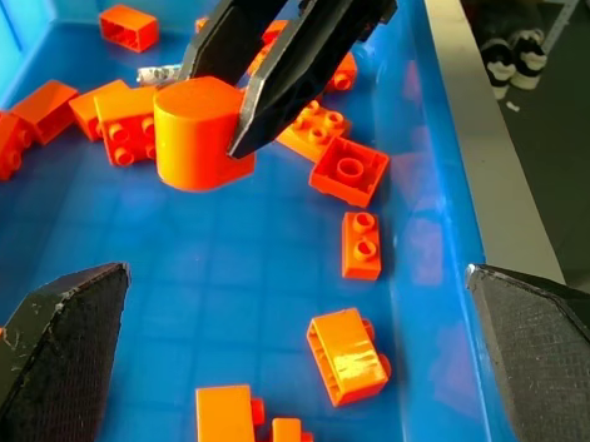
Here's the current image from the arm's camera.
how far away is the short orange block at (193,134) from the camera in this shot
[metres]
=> 0.167 metres, roughly.
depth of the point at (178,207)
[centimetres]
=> Maybe 22.4 centimetres.
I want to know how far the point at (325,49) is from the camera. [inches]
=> Close to 6.8 inches.
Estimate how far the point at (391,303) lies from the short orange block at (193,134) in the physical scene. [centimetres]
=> The distance is about 10.6 centimetres.
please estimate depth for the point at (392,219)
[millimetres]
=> The depth is 230 millimetres.
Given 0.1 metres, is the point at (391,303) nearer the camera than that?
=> No.
